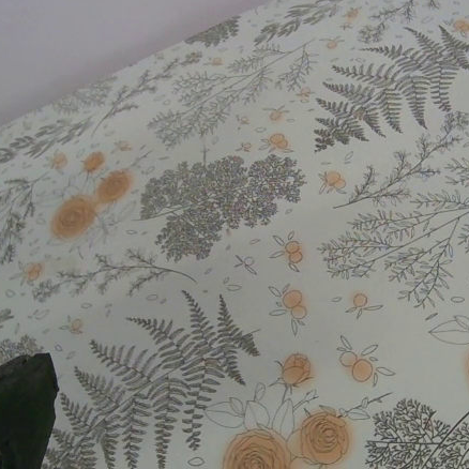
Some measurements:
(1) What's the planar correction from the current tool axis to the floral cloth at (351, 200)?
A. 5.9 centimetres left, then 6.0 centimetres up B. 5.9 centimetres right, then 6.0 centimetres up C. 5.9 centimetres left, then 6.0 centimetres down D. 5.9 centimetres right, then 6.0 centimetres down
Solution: D.
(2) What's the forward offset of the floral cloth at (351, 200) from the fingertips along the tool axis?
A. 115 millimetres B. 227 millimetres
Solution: B.
